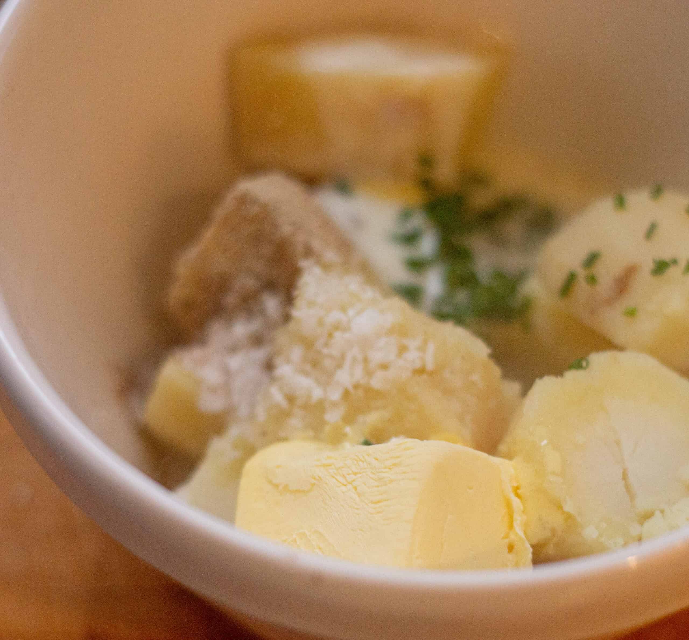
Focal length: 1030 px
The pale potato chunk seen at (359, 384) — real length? 5.7 cm
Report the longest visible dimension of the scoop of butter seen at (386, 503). 4.2 cm
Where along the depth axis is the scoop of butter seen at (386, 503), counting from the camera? 14.9 cm
